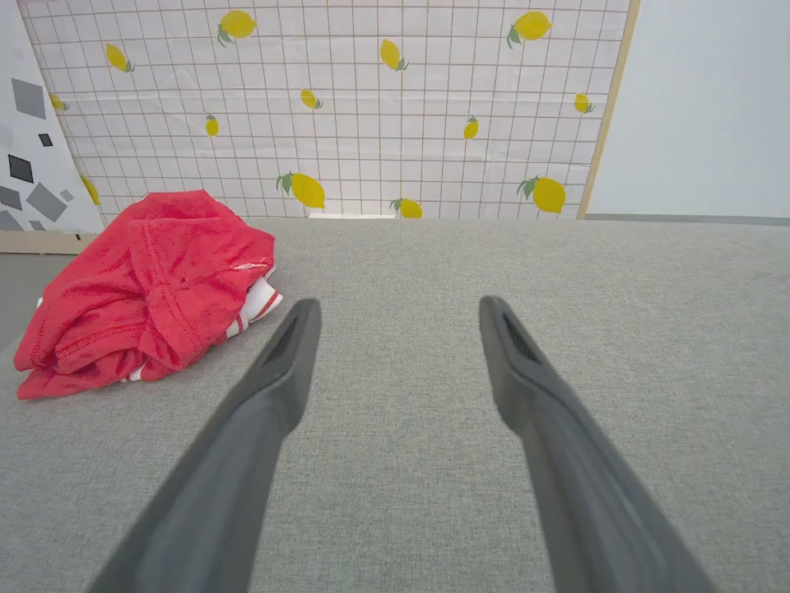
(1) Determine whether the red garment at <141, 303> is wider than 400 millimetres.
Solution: No.
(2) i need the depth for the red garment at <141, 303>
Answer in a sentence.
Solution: The camera is separated from the red garment at <141, 303> by 0.28 metres.
